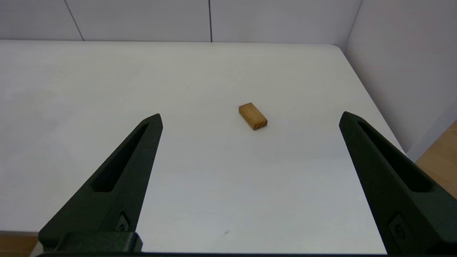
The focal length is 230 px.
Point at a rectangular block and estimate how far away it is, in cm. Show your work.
Pixel: (252, 115)
Edge pixels: (242, 104), (262, 127)
Size in the image = √((262 - 242)² + (127 - 104)²) = 30 px
Physical size ≈ 6.1 cm
Distance = focal length × physical size / size in the image = 230 × 6.1 / 30 = 46.8 cm
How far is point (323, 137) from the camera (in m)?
0.411
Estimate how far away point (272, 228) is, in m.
0.296
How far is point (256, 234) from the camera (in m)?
0.290
